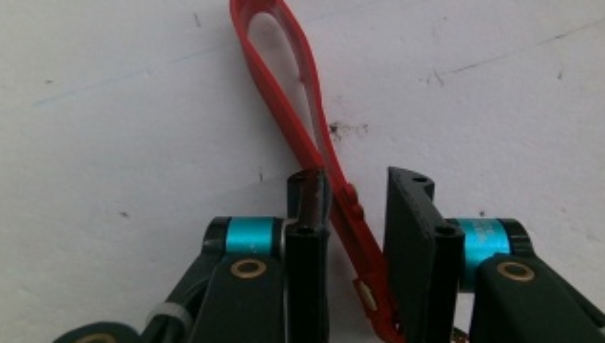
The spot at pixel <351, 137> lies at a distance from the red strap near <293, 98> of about 0.8 inches.
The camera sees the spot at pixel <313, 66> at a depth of 5.2 inches.
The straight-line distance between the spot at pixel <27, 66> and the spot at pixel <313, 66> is 3.3 inches.
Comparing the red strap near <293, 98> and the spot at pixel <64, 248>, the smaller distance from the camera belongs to the spot at pixel <64, 248>.
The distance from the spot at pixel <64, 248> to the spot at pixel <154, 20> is 2.9 inches.
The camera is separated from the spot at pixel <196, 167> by 4.7 inches.
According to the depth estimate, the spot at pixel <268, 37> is 5.4 inches from the camera.
